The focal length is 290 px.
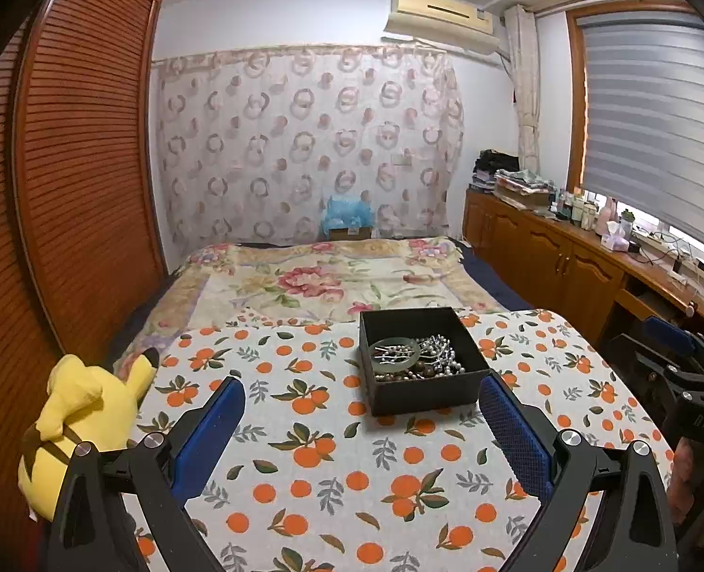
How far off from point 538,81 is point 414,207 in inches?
59.69

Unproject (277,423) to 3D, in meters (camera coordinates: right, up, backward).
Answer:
(-0.082, -0.148, -0.284)

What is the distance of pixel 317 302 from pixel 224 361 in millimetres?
681

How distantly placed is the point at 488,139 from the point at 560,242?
1.221 metres

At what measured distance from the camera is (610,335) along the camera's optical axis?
41.39 inches

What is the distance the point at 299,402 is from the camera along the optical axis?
0.312 metres

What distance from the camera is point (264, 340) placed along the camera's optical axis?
406mm

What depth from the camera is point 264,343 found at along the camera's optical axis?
402mm

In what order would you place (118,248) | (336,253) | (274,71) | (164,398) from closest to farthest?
(164,398) → (118,248) → (336,253) → (274,71)

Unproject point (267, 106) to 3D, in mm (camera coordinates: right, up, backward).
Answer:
(-605, 1266, -1715)

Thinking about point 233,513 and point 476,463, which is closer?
point 233,513

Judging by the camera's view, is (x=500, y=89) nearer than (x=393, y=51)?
No

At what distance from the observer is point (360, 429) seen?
0.924ft

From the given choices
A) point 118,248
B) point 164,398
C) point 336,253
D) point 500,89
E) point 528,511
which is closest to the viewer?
point 528,511

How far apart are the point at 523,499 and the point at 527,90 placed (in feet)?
8.008

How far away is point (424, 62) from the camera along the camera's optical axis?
168.2cm

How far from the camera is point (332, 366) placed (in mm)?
365

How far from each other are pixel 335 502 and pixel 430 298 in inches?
36.81

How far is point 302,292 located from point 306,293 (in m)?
0.019

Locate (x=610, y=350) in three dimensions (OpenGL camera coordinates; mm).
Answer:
(1424, -345, -1109)

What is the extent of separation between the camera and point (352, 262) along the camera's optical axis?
4.529 ft

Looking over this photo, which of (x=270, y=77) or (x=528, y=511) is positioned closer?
(x=528, y=511)

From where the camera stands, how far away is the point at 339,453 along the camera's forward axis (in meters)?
0.255
